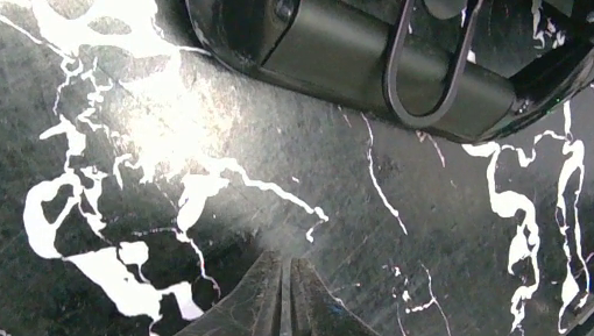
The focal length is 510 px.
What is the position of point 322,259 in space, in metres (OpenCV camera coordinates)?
(0.009, 0.032, 0.173)

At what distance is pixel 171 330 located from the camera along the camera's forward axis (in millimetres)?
149

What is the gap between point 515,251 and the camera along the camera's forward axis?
9.11 inches

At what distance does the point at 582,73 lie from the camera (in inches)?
6.45

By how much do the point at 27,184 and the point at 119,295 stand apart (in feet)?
0.130

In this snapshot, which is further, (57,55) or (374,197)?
(374,197)

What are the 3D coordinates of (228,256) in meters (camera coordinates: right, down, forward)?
(-0.021, 0.027, 0.154)

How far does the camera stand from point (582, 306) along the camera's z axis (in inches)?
10.99

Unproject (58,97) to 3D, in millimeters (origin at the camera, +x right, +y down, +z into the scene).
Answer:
(-57, -17, 121)

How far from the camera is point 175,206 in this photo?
141mm

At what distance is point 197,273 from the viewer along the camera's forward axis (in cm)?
14.9

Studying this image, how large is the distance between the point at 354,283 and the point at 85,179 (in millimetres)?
102

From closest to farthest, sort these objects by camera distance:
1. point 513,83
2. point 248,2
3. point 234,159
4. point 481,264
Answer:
1. point 248,2
2. point 234,159
3. point 513,83
4. point 481,264

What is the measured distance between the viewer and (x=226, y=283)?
6.11 inches

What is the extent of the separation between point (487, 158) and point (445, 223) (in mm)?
32

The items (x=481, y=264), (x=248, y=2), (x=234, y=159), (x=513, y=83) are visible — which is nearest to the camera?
(x=248, y=2)

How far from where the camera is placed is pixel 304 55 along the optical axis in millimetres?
130

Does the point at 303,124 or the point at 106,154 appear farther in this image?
the point at 303,124

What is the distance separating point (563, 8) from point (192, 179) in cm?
14.5

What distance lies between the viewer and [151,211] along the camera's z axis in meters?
0.138

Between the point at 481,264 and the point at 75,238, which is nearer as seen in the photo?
the point at 75,238

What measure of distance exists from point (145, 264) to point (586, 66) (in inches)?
5.84
